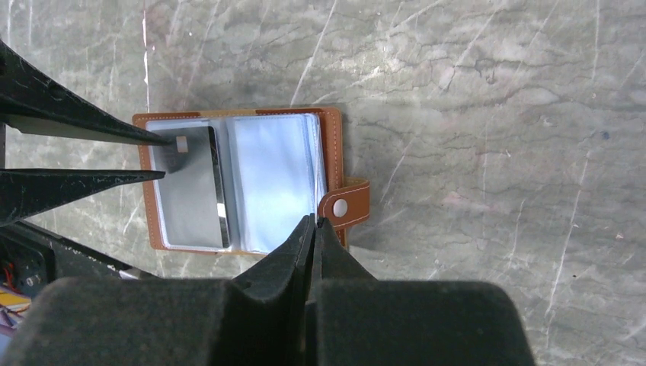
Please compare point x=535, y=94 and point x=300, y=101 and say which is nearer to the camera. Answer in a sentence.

Point x=535, y=94 is closer.

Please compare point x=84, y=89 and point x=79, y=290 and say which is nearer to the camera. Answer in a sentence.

Point x=79, y=290 is closer.

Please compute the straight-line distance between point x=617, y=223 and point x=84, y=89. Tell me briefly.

Roughly 0.377 m in a straight line.

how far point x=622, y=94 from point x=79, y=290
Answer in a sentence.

I get 0.195 m.

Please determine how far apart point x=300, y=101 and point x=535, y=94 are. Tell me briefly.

Just about 0.125 m.

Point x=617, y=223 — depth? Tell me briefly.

0.154 m.

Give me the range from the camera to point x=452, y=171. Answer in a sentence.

Its depth is about 0.178 m.

